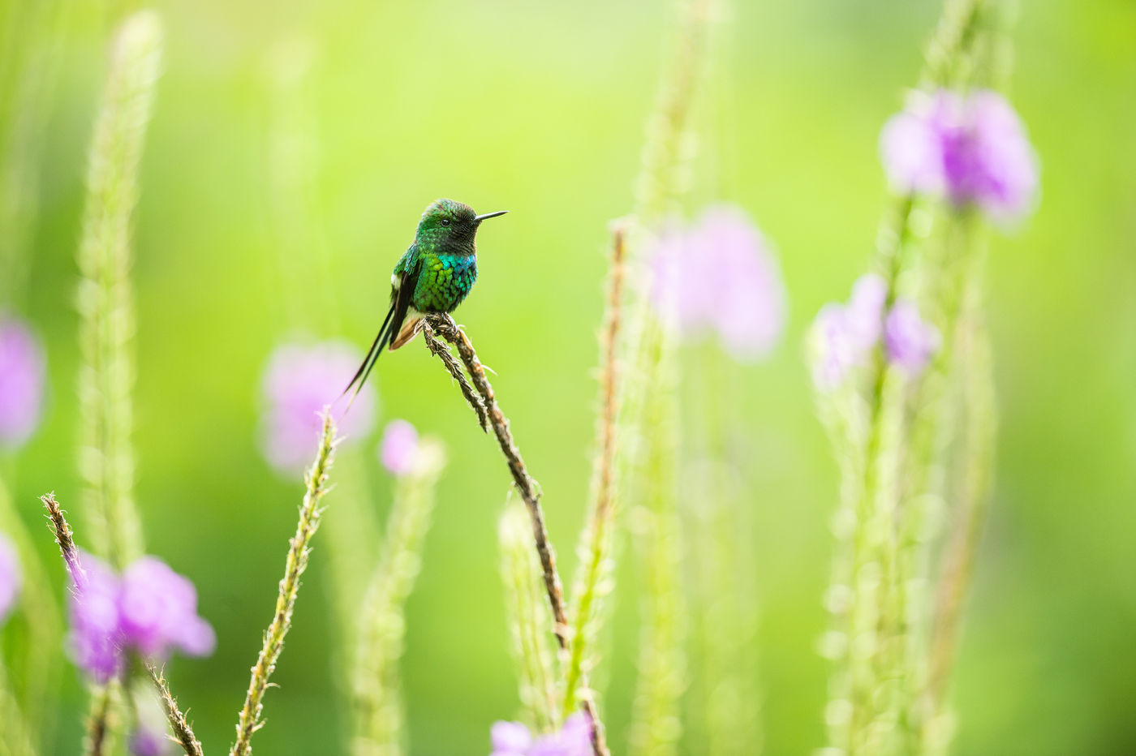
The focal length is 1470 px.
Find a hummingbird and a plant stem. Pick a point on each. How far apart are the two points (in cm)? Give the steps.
Hummingbird: pixel (428, 277), depth ≈ 44.1 cm
Plant stem: pixel (114, 292), depth ≈ 47.4 cm
Offset in the image plane ≈ 10.4 cm
Depth offset = 47.4 - 44.1 = 3.3 cm
Total distance = √(offset in the image plane² + depth offset²) = √(10.4² + 3.3²) = 10.9 cm
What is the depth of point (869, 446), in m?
0.481
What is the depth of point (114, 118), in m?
0.462
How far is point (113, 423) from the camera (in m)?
0.470
